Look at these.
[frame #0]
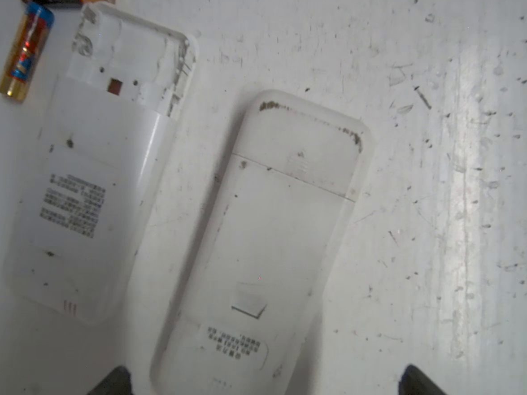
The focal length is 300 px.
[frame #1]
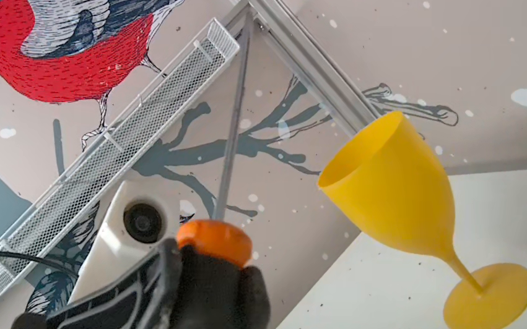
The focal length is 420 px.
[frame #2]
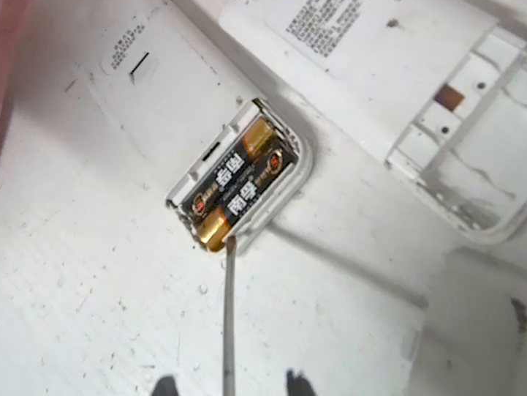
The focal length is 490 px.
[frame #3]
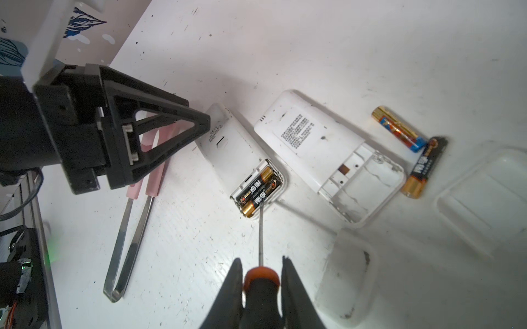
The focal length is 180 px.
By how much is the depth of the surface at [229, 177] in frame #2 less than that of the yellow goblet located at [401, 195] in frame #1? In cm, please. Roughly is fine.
14 cm.
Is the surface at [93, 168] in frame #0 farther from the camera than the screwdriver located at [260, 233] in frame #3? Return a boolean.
False
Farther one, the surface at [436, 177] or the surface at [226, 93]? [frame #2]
The surface at [226, 93].
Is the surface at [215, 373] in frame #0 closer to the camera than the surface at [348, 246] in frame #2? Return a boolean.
True
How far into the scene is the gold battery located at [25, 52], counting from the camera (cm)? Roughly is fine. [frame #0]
Approximately 14 cm.
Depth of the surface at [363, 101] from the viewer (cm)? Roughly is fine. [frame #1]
Approximately 70 cm.
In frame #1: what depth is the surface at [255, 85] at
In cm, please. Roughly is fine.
Approximately 70 cm.
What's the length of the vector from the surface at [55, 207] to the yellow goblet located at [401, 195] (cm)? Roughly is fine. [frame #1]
Approximately 48 cm.
